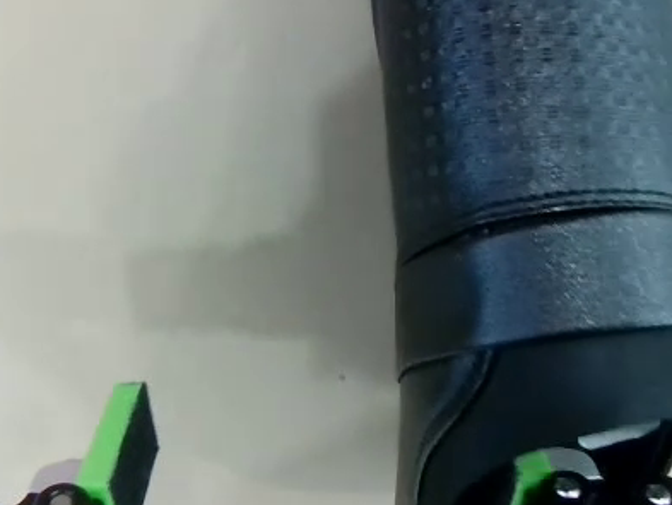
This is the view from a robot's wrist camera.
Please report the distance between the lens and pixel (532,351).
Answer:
10.2 cm.
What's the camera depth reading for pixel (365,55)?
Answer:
17.0 cm.
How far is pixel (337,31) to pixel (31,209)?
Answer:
11.2 cm.
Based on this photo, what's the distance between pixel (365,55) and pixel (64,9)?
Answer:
9.0 cm.
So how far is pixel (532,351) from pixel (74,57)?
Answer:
14.8 cm.
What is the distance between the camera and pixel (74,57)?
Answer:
16.6 cm.
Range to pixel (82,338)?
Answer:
20.3 cm.
